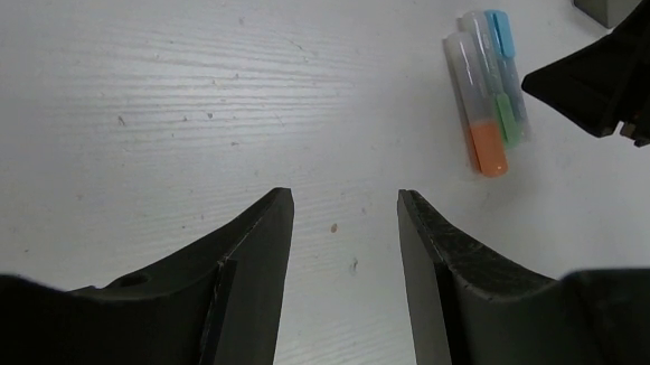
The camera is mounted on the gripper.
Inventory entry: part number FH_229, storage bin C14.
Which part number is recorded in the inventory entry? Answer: The recorded part number is FH_229.
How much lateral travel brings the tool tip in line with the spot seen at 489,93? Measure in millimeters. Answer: right 109
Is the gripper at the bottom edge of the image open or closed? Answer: Open
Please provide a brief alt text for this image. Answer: Robot gripper above a pale, marked tabletop
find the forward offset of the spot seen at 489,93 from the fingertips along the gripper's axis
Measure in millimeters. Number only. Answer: 174
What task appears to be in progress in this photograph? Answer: Possibly handling small tubes on a table
